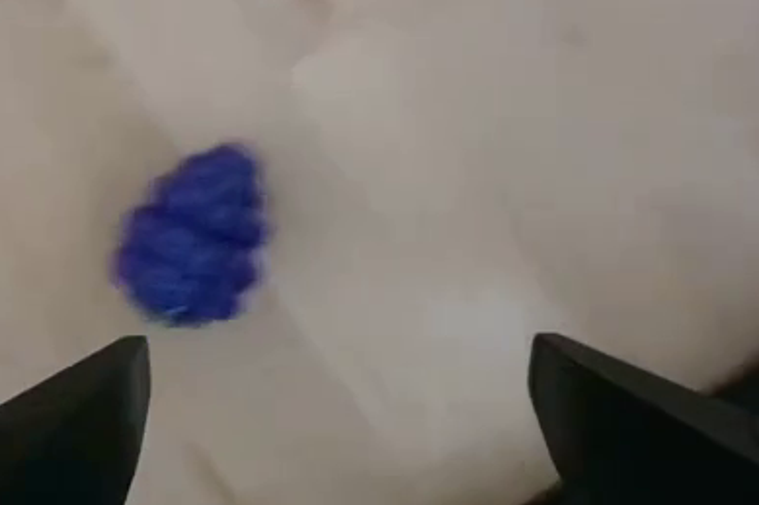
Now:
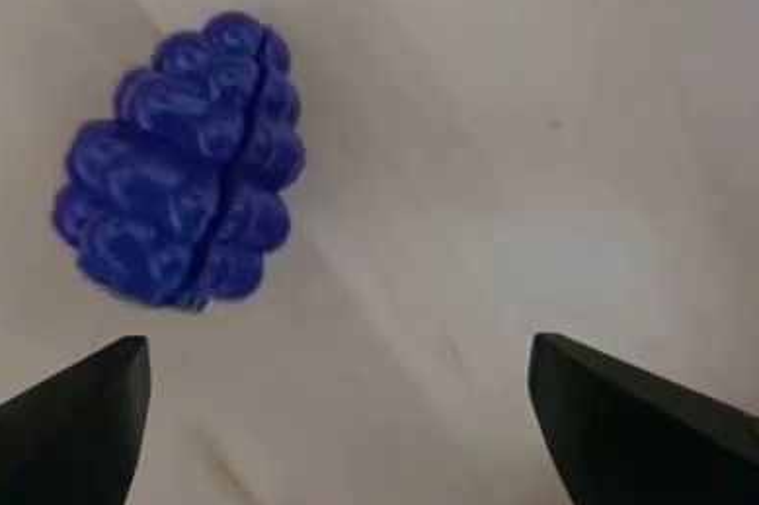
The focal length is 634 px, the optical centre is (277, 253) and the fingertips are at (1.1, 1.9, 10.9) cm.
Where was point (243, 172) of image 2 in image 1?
[231, 238]
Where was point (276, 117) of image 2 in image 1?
[251, 207]
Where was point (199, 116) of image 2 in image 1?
[206, 204]
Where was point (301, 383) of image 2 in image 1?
[266, 397]
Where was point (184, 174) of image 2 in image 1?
[196, 239]
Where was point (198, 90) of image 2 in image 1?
[205, 189]
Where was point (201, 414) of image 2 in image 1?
[192, 423]
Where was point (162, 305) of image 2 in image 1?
[174, 326]
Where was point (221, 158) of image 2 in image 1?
[218, 230]
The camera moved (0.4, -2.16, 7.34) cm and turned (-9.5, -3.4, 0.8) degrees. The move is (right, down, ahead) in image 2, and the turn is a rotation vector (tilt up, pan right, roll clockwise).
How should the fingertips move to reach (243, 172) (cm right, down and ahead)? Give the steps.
Same point in image 1: (231, 238)
Lens distortion: small
Corrected for the turn = (231, 238) rotated by (9.5, 3.4, -0.8) degrees = (267, 132)
Disparity in y = 132 - 172 = -40 px
Pixels from centre = 132 - 253 = -121 px
Depth = (focal length * move down - pixels from centre * move ahead) / disparity = (634 * (-2.16) - (-121) * 7.34) / (-40) = (-1369.44 - (-888.14)) / (-40) = -481.3 / (-40) = 12.0 cm
Right of the camera = (x - centre x) * depth / focal length = (243 - 277) * 12.0 / 634 = -0.6 cm
Down from the camera = (y - centre y) * depth / focal length = (172 - 253) * 12.0 / 634 = -1.5 cm
From the fingertips = (right, down, depth) - fingertips = (-0.6, -1.5, 12.0) - (1.1, 1.9, 10.9) = (-1.7, -3.4, 1.1) cm
Is that point where the fingertips would close? no
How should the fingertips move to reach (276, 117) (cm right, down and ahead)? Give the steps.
Same point in image 1: (251, 207)
Lens distortion: small
Corrected for the turn = (251, 207) rotated by (9.5, 3.4, -0.8) degrees = (287, 99)
Disparity in y = 99 - 117 = -18 px
Pixels from centre = 99 - 253 = -154 px
Depth = (focal length * move down - pixels from centre * move ahead) / disparity = (634 * (-2.16) - (-154) * 7.34) / (-18) = (-1369.44 - (-1130.36)) / (-18) = -239.08 / (-18) = 13.3 cm
Right of the camera = (x - centre x) * depth / focal length = (276 - 277) * 13.3 / 634 = 0.0 cm
Down from the camera = (y - centre y) * depth / focal length = (117 - 253) * 13.3 / 634 = -2.9 cm
From the fingertips = (right, down, depth) - fingertips = (0.0, -2.9, 13.3) - (1.1, 1.9, 10.9) = (-1.1, -4.8, 2.4) cm
Is that point where the fingertips would close? no
